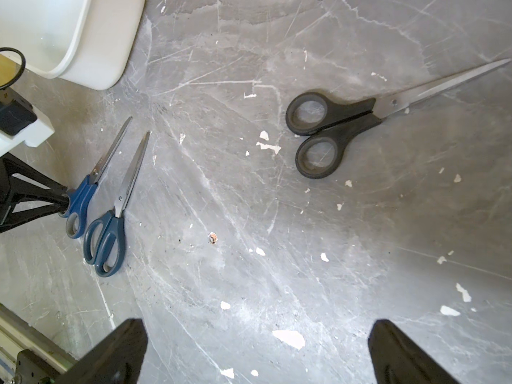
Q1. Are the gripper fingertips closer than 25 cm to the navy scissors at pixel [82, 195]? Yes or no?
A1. no

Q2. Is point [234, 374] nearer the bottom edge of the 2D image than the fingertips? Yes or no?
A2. yes

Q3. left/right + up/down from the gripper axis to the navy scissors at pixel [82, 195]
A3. left 22.3 cm; down 5.8 cm

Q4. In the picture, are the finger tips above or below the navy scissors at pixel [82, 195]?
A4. below

